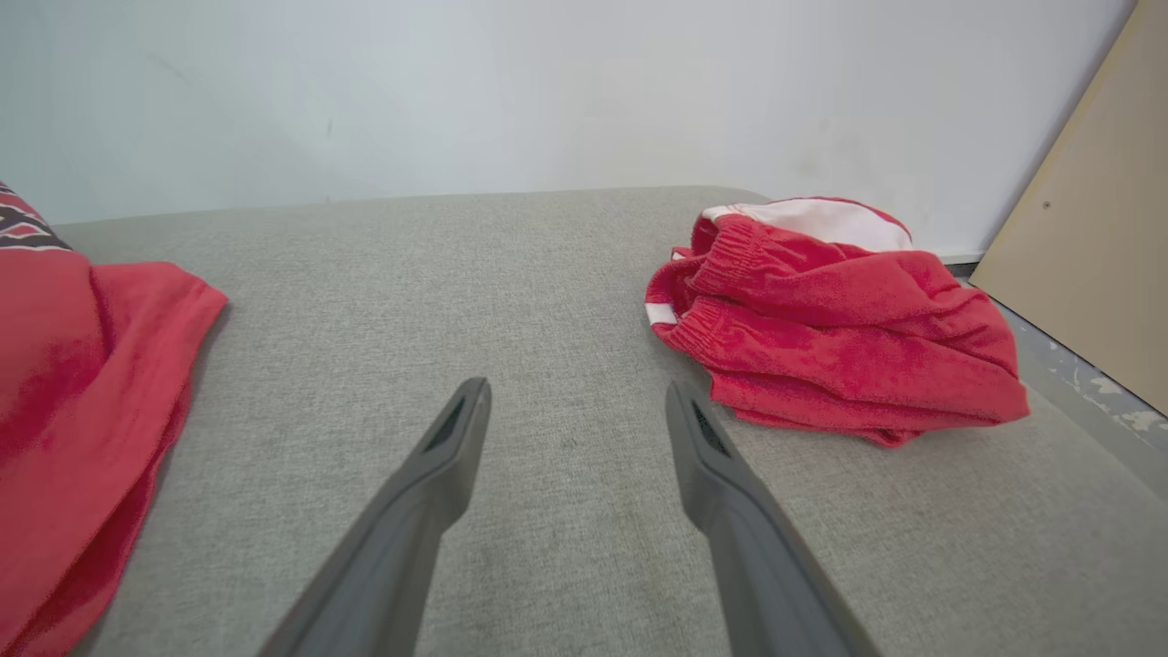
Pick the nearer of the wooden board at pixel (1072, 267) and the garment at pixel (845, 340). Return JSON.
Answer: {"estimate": "garment"}
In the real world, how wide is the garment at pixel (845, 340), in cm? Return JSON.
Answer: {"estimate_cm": 15.7}
